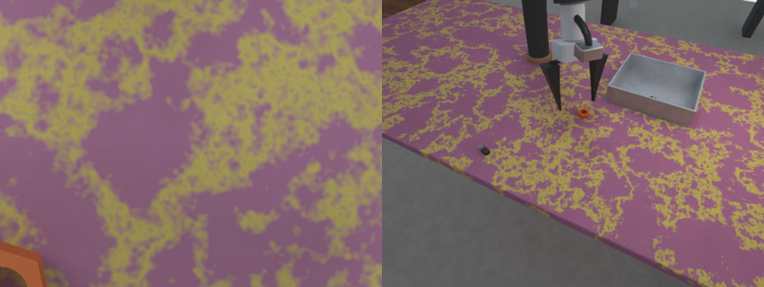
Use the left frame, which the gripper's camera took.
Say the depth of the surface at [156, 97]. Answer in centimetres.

19.5 centimetres

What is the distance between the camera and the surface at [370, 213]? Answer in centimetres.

20.8 centimetres

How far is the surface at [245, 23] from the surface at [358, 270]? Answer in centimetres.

9.1 centimetres

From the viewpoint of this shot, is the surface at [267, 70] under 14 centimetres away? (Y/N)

N

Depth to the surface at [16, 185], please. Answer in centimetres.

18.7 centimetres

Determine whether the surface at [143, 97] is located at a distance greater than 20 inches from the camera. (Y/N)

N

